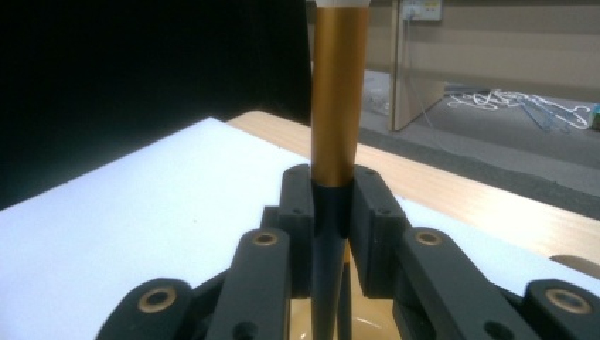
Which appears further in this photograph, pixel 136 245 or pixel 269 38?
pixel 269 38

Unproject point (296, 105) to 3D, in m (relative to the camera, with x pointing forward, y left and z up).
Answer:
(1.311, 0.012, 0.275)

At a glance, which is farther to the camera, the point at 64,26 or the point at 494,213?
the point at 64,26

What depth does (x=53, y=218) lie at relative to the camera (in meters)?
0.372

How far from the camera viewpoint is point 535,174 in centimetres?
129.7

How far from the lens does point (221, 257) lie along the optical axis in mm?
295

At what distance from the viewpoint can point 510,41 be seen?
116.2 cm

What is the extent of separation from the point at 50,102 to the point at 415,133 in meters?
1.568

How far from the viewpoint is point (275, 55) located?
1.173 meters

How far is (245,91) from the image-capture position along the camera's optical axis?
41.80 inches

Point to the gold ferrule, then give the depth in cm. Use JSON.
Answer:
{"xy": [340, 106], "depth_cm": 8.4}

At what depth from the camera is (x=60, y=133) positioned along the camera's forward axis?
0.600 metres

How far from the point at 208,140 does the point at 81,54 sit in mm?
345

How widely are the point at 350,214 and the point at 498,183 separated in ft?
4.733

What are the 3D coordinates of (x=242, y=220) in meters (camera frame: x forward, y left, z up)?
(0.334, 0.061, -0.054)

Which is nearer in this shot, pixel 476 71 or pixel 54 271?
pixel 54 271

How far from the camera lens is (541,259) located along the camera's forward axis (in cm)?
24.9

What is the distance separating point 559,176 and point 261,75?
1.296 m
